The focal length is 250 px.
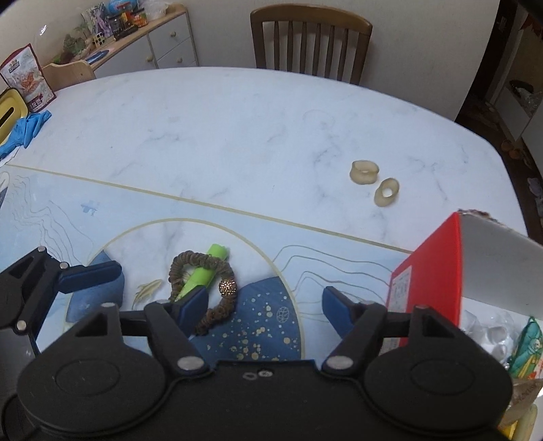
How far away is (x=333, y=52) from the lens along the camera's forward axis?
31.59 inches

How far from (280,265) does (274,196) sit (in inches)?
2.98

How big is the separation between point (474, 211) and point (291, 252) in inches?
6.25

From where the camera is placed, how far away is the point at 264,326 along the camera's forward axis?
201mm

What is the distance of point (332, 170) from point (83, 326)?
271 millimetres

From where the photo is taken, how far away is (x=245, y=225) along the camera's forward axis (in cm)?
24.7

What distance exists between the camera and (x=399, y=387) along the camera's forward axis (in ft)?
0.14

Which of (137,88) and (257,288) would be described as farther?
(137,88)

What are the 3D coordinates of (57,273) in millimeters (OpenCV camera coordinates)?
(-148, 29, 131)

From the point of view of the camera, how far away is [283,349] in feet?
0.63

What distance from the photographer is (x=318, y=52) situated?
0.81m

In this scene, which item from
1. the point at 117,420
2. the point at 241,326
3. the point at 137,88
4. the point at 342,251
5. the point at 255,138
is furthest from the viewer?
the point at 137,88

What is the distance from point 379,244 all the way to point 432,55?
1039mm

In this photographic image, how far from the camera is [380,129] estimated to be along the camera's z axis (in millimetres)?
311

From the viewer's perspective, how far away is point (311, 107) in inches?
13.19

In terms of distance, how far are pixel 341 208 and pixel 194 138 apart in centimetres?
20.9

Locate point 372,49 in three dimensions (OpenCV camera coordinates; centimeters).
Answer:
(43.5, -75.5, 77.2)

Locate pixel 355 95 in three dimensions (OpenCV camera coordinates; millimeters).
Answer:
(144, -222, 351)

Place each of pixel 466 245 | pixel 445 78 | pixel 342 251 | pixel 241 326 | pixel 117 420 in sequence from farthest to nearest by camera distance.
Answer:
pixel 445 78 > pixel 342 251 > pixel 241 326 > pixel 466 245 > pixel 117 420

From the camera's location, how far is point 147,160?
0.30m

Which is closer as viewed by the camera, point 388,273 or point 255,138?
point 388,273

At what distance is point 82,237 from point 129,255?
85 millimetres

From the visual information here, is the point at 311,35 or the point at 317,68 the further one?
the point at 317,68
